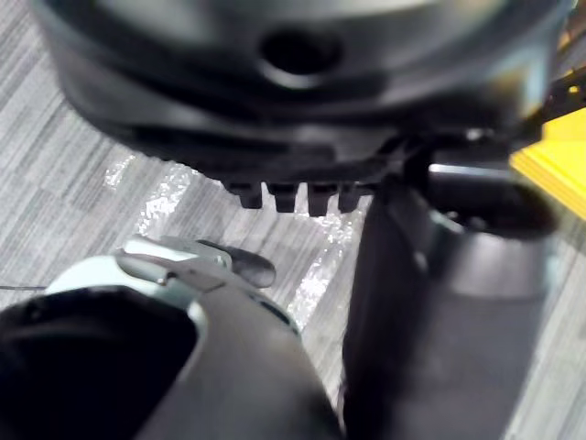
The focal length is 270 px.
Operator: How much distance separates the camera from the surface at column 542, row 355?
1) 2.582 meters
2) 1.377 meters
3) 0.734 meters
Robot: 3
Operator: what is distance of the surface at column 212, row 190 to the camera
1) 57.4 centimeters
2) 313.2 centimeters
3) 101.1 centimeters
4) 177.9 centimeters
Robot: 1
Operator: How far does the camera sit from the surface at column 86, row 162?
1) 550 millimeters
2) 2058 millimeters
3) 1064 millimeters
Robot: 1
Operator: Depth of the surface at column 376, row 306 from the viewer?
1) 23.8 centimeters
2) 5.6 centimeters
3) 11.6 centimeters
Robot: 2
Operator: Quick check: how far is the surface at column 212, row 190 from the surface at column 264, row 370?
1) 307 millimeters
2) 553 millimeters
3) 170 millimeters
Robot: 2
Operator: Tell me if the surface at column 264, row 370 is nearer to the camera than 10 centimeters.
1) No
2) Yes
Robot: 2
